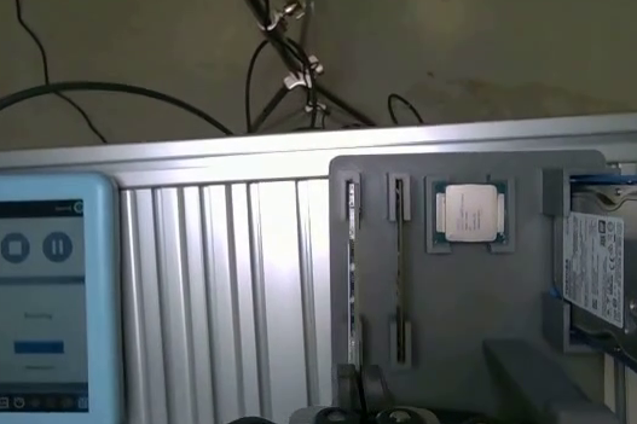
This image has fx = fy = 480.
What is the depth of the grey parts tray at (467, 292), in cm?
37.4
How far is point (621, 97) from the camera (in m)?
1.17
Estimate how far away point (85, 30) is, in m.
1.26
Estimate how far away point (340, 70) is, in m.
1.22
